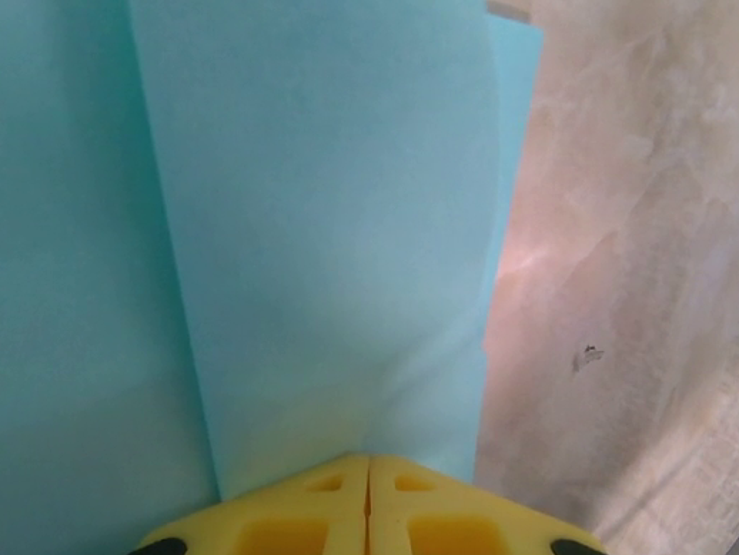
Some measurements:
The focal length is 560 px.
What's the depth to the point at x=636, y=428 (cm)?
17.4

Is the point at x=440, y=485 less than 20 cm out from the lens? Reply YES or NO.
YES.

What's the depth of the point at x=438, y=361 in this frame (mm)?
95

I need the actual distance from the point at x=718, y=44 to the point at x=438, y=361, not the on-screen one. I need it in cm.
10.9

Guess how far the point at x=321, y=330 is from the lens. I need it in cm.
7.7

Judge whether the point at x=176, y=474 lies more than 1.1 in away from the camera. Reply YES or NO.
YES.

